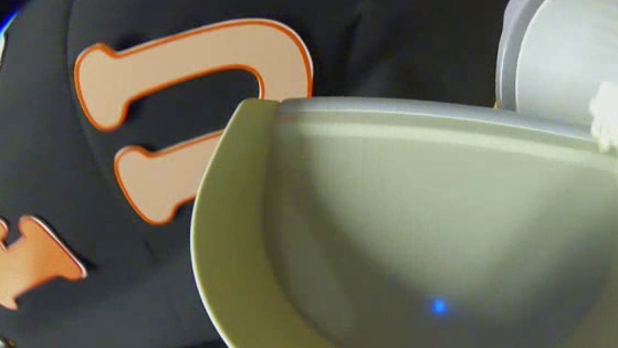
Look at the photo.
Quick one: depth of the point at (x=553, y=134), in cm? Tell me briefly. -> 12.6 centimeters from the camera.
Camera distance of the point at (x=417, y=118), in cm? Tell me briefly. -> Its depth is about 14.9 centimeters.
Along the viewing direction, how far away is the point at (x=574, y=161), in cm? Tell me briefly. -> 12.2 centimeters or so.
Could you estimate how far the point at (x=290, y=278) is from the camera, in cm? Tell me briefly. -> Around 14.9 centimeters.
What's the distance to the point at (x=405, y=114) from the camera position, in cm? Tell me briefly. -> 15.1 centimeters from the camera.
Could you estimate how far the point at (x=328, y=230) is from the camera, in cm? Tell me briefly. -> It's roughly 15.4 centimeters from the lens.
